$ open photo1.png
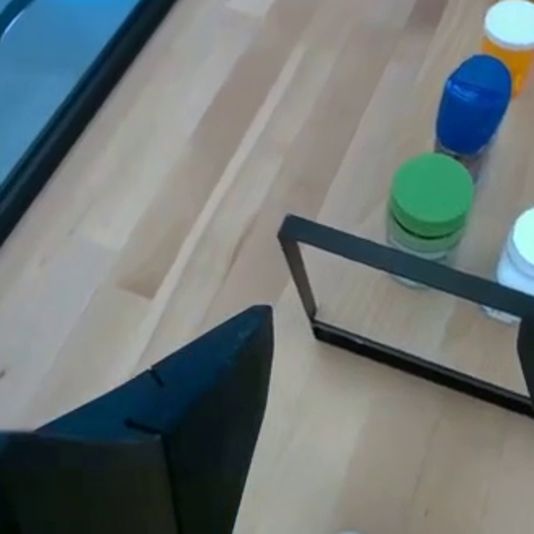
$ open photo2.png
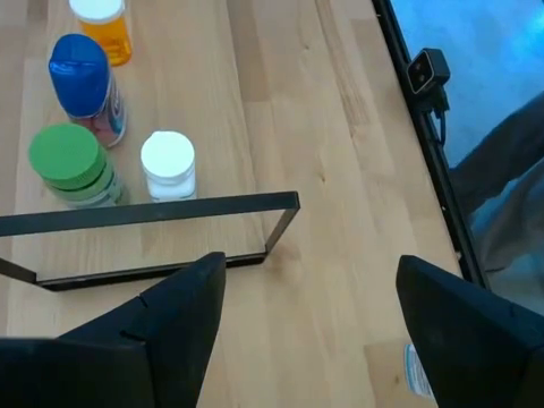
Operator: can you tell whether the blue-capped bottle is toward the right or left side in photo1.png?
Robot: right
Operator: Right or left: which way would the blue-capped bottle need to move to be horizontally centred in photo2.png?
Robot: right
